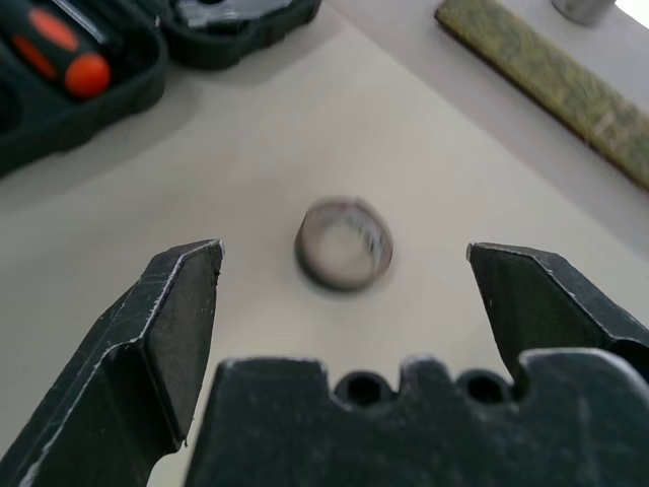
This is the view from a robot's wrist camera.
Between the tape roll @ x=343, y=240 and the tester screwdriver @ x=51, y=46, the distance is 7 inches.
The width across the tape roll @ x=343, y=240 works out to 2 inches.
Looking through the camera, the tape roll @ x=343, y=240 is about 9 inches away.
